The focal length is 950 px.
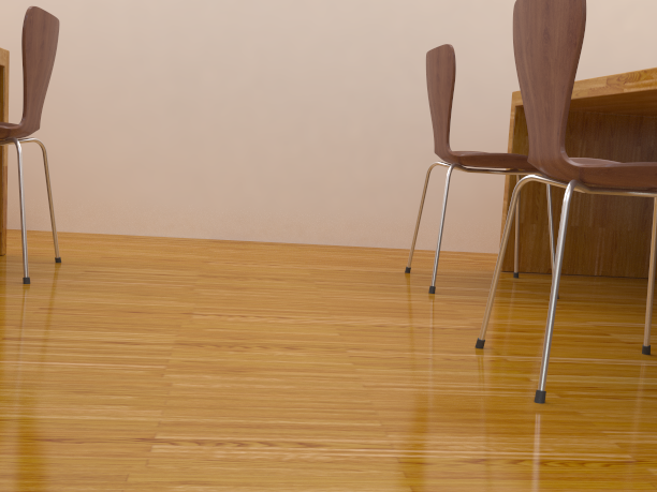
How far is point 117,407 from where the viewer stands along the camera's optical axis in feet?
4.53

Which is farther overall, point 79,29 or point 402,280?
point 79,29

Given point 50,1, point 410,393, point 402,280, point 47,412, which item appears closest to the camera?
point 47,412

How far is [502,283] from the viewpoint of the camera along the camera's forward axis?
2.93 metres

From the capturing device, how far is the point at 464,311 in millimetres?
2376

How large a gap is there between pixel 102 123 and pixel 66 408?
2.40m

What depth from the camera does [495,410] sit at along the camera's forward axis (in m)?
1.48

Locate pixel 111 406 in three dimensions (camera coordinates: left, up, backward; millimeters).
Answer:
(313, -233, -1385)

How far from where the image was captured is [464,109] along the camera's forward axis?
3.73m

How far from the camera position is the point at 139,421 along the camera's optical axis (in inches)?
52.0

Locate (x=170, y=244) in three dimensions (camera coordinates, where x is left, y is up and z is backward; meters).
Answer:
(0.56, 0.00, -3.43)

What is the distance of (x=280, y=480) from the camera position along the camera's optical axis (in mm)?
1118

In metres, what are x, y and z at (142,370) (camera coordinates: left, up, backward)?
(0.31, -0.21, -1.61)

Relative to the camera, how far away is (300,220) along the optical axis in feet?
12.2

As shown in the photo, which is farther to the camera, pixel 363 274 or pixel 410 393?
pixel 363 274

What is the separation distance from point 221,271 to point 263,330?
86 cm

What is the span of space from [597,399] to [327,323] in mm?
713

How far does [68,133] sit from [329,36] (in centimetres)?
104

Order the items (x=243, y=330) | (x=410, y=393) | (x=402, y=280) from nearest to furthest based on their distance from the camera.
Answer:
(x=410, y=393) → (x=243, y=330) → (x=402, y=280)

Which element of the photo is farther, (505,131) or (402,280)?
(505,131)

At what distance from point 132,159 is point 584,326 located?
2.00 m

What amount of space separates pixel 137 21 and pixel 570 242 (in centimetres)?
177

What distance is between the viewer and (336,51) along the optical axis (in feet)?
12.0
